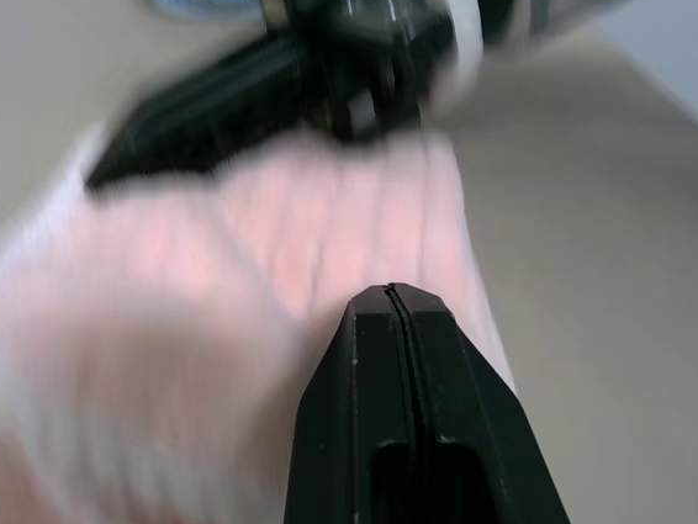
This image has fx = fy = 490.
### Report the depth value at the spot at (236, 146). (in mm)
134 millimeters

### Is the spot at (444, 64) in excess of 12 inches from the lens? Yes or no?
no

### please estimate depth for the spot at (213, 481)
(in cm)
7.3 centimeters

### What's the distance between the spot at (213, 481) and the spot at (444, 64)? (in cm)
12.3 centimeters

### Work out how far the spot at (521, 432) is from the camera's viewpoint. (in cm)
6.1 centimeters

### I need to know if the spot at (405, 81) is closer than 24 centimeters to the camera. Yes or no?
yes

